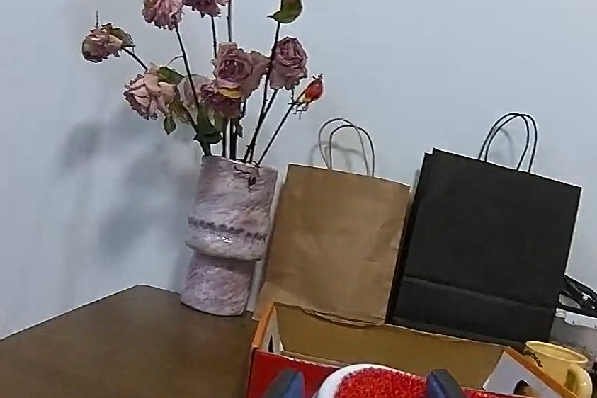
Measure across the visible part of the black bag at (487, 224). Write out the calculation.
True span ≈ 26.0 cm
Edge pixels: (411, 210), (571, 240)
Span in pixels = √((571 - 411)² + (240 - 210)²) = 163 px
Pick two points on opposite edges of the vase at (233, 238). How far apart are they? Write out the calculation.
True span ≈ 12.1 cm
Edge pixels: (190, 229), (265, 246)
Span in pixels = √((265 - 190)² + (246 - 229)²) = 77 px
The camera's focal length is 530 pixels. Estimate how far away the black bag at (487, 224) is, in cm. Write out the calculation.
Distance from the camera = focal length × true span / span in pixels = 530 × 26.0 / 163 = 84.5 cm
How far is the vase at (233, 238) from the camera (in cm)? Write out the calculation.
Distance from the camera = focal length × true span / span in pixels = 530 × 12.1 / 77 = 83.3 cm
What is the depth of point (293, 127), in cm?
88.7
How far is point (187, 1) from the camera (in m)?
0.63
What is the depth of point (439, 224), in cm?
79.8
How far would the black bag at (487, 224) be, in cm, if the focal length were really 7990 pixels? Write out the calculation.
Distance from the camera = focal length × true span / span in pixels = 7990 × 26.0 / 163 = 1274.5 cm
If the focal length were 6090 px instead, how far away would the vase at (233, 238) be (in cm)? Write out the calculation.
Distance from the camera = focal length × true span / span in pixels = 6090 × 12.1 / 77 = 957.0 cm
